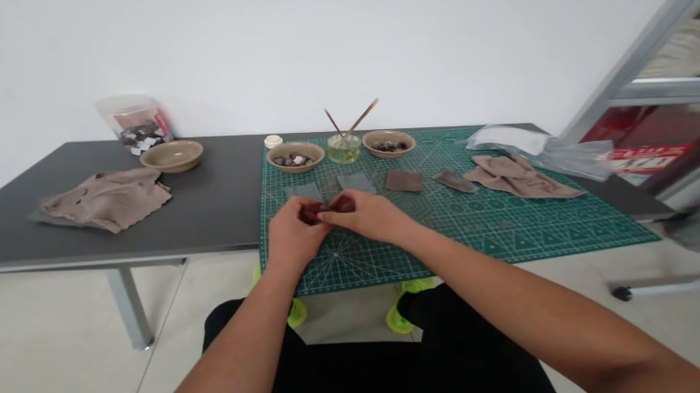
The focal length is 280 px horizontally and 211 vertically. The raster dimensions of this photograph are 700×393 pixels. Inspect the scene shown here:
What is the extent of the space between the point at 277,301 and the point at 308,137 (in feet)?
1.565

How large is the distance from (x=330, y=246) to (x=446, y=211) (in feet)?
0.694

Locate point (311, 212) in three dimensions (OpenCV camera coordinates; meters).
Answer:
(-0.058, 0.029, 0.437)

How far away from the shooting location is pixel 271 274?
363 millimetres

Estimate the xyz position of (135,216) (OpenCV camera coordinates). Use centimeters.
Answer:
(-35.0, 4.4, 45.9)

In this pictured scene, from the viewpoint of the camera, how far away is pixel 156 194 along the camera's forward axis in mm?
497

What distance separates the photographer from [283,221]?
0.383 m

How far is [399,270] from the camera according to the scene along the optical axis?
0.428 m

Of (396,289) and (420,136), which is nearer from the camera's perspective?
(420,136)

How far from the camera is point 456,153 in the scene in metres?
0.632

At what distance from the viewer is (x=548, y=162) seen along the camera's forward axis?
55.8cm

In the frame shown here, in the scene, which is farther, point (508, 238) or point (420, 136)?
point (420, 136)

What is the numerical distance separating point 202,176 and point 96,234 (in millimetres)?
213

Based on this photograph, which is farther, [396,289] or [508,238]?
[396,289]

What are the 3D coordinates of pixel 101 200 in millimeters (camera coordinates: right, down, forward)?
(-416, 8, 462)

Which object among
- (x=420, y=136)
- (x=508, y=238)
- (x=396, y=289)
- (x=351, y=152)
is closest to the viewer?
(x=508, y=238)

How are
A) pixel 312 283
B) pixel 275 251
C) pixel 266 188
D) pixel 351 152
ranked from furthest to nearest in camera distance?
pixel 351 152, pixel 266 188, pixel 312 283, pixel 275 251

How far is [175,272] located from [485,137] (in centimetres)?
128.5

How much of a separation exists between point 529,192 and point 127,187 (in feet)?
2.342

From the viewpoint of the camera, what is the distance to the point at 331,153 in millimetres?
597

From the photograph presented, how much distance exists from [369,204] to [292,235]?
0.112m

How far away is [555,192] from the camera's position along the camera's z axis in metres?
0.538

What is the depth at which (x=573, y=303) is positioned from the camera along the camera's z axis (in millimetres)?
299
